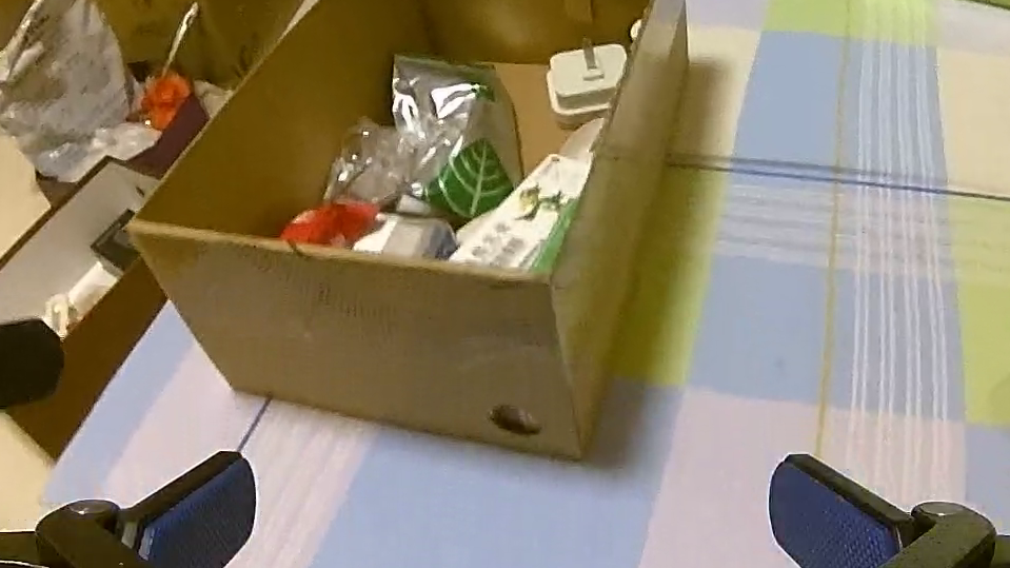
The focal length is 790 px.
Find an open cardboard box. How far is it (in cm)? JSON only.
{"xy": [399, 321], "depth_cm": 32.3}
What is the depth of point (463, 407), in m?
0.358
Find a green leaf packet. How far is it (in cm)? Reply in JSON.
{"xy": [476, 180], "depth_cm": 47.2}
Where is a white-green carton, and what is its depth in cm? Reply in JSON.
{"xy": [519, 228], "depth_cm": 41.4}
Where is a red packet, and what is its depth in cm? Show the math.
Position in the image: (330, 222)
Edge pixels: (285, 224), (375, 224)
Size in the image = 375 - 285 = 90 px
Real size ~ 5.3 cm
Depth = focal length * real size / size in the image = 790 * 5.3 / 90 = 46.5 cm
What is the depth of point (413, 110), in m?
0.537
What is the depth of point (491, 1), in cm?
57.6
